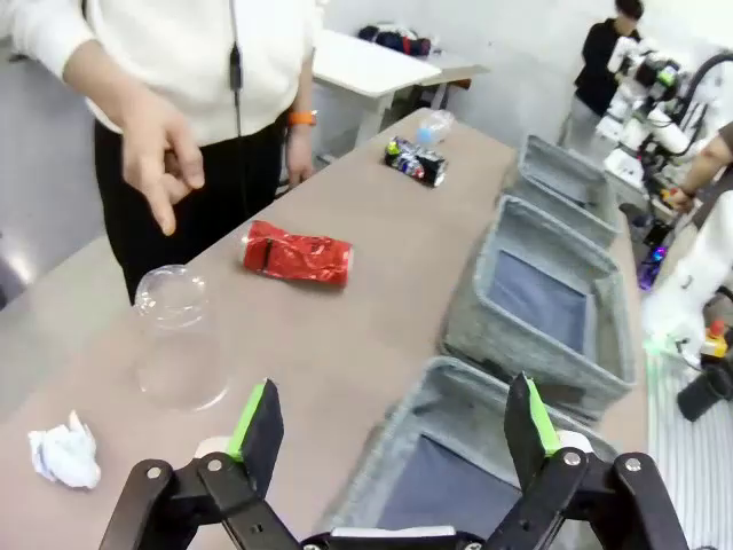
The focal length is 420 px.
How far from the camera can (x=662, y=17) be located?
205.8 centimetres

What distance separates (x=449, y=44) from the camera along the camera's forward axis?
2.981 metres

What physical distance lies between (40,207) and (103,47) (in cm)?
162.1

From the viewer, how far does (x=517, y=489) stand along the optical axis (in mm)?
342

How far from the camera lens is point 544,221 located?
59.3 centimetres

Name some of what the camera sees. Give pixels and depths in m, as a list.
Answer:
- red can (296,253): 0.449 m
- wad (65,450): 0.235 m

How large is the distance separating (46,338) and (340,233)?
1.364 meters

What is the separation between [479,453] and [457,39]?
11.142 feet

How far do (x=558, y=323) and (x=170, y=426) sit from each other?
1.599 ft

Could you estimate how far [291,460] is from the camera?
322mm

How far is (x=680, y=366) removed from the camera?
759 mm

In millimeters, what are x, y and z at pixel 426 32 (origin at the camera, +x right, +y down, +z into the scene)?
(470, -2070, 3014)

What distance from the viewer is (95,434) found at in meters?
0.281

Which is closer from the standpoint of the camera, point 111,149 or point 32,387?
point 111,149

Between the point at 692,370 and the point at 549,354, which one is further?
the point at 692,370

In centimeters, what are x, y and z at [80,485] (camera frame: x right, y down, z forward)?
(-22.5, 15.9, 23.8)

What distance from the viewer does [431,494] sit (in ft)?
1.059

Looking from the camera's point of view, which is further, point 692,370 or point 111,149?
point 692,370
